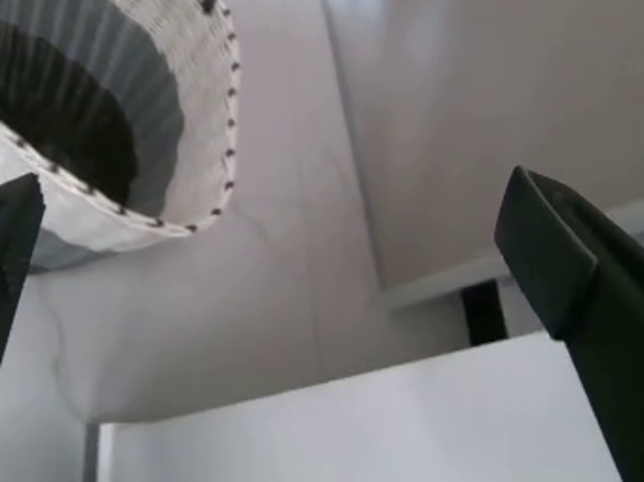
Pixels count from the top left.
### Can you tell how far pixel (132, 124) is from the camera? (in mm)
About 821 mm from the camera.

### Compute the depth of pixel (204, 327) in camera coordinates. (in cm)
It's 100.5 cm away.

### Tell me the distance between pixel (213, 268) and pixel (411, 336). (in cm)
roughly 42.5 cm

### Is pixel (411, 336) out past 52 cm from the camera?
Yes.

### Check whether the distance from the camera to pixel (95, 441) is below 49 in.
Yes.

